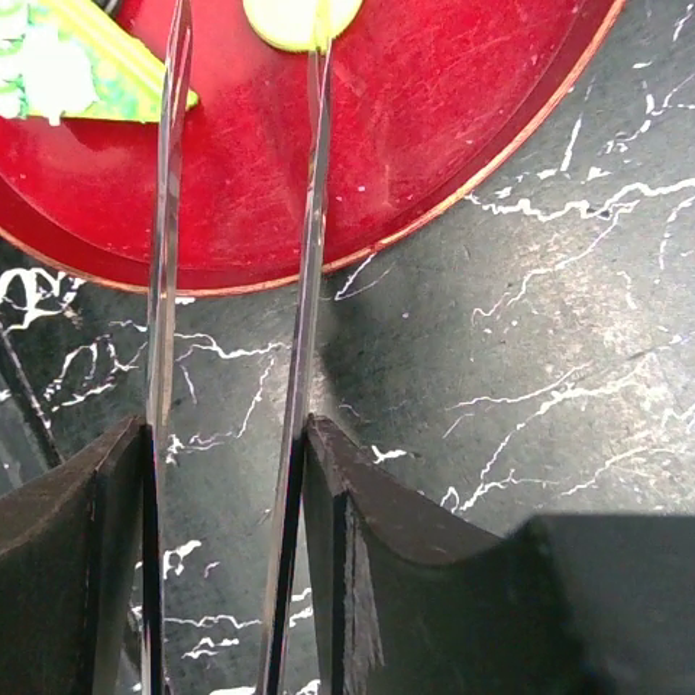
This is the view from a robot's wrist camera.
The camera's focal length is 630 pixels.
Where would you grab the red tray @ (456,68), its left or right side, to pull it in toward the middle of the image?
left

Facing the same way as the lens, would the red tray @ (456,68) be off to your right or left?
right

